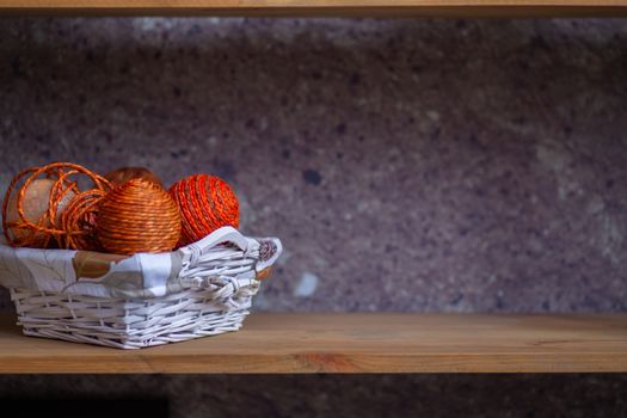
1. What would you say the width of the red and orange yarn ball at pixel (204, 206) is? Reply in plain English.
I'd estimate 0.08 m.
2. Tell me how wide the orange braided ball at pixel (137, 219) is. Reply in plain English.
Something like 0.08 m.
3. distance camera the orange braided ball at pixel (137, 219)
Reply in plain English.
The depth is 1.17 m.
